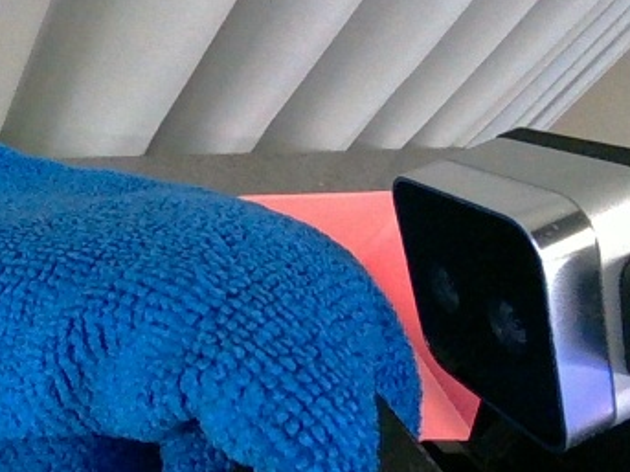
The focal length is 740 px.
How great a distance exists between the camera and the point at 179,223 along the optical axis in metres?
0.099

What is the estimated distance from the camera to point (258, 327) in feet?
0.263

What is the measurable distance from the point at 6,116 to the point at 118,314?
1.819 feet

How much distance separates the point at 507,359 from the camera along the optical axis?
0.447 feet

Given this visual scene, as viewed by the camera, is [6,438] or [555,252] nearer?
[6,438]

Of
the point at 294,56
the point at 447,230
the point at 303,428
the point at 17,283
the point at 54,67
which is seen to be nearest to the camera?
the point at 303,428

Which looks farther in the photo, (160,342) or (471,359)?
(471,359)

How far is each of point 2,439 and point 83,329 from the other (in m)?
0.028

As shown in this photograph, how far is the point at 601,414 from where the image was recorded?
0.128 metres

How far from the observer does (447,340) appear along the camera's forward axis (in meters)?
0.152

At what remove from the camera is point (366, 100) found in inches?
36.86

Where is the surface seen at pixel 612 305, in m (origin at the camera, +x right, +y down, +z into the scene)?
(0.048, 0.011, 0.124)

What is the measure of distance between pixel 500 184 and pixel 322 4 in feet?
1.989

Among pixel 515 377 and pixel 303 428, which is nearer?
pixel 303 428

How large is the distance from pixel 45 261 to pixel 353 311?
0.042 metres

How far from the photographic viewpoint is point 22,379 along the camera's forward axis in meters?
0.089

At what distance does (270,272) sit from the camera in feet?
0.291

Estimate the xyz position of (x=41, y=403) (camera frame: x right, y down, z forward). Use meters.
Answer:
(-0.034, 0.021, 0.089)

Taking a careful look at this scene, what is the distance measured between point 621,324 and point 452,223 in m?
0.033

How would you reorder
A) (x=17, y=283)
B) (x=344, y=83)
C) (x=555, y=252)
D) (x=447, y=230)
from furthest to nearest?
1. (x=344, y=83)
2. (x=447, y=230)
3. (x=555, y=252)
4. (x=17, y=283)

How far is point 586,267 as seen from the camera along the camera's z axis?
0.121 meters

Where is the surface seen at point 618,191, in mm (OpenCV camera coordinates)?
(49, -7, 124)
